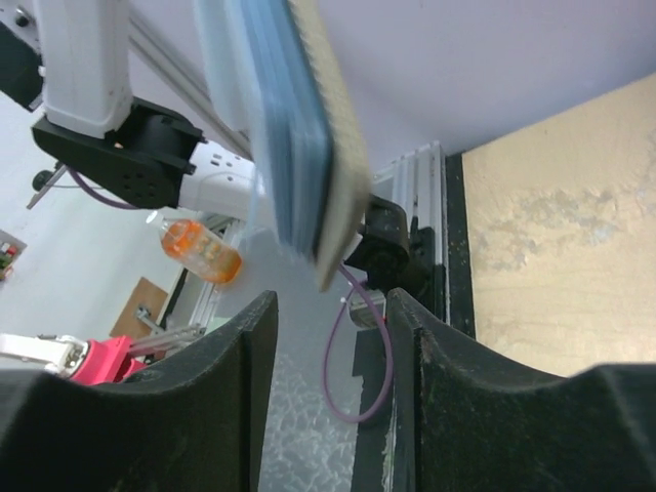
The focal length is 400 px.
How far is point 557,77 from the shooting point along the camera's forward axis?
57.0cm

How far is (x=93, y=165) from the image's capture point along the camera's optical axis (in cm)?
36.8

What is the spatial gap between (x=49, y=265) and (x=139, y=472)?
2.761 m

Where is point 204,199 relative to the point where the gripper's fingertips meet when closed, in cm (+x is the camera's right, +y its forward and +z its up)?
(-13.2, 26.2, 6.9)

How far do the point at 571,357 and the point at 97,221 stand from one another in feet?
9.052

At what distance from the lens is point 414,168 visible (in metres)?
0.712

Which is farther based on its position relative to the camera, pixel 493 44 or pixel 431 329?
pixel 493 44

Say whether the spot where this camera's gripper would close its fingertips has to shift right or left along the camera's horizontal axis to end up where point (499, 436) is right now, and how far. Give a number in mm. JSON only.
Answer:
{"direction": "right", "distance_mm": 23}

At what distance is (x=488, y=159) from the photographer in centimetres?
62.1

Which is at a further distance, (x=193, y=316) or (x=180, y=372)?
(x=193, y=316)

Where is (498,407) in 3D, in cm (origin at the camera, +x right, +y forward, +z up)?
(1.9, 4.7, -1.8)

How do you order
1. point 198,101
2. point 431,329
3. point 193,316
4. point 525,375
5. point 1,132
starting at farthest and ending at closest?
point 1,132
point 193,316
point 198,101
point 431,329
point 525,375

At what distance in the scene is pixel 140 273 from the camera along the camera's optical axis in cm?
266.5

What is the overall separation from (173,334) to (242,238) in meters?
0.268

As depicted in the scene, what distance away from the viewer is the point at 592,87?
0.568 meters

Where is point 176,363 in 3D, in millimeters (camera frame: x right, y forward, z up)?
(-32, 81, -23)

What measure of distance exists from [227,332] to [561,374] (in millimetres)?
391

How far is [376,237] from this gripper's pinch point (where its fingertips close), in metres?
0.299

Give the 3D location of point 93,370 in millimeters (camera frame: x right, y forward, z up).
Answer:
(-534, 883, -264)

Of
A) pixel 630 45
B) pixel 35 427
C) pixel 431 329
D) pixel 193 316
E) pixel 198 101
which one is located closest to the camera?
pixel 35 427

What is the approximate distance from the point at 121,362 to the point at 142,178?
2.303ft

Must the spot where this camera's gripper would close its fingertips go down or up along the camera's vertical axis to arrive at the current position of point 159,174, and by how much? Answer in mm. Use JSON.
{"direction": "up", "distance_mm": 87}

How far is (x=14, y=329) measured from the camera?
212.2 centimetres

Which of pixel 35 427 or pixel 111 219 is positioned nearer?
pixel 35 427

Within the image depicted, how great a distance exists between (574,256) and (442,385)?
0.452 meters

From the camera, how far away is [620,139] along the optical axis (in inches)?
19.47

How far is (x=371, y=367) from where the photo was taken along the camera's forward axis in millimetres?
520
